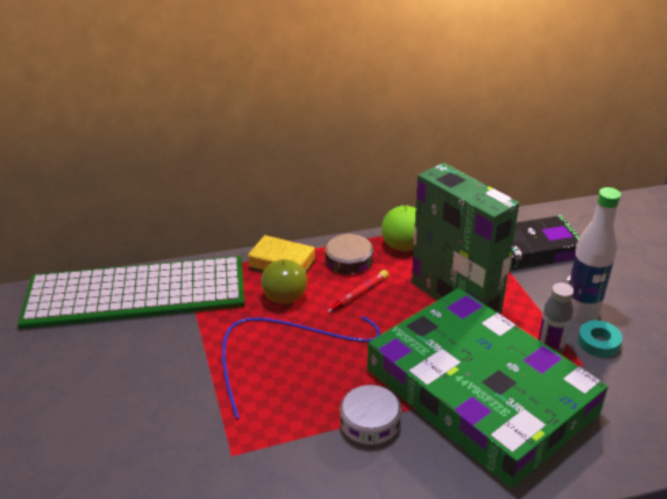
Who is nearer to the camera, the sponge located at (279, 252) or the box located at (486, 384)? -> box
Determine whether the spot at pixel (481, 273) is located at a distance greater than 80 cm from the camera. (Y/N) -> Y
Distance of the keyboard located at (132, 293) from the lens? Measure in cm. -> 128.4
Any idea how far the spot at pixel (98, 233) is from the spot at pixel (497, 427)? Measure in cm. -> 104.8
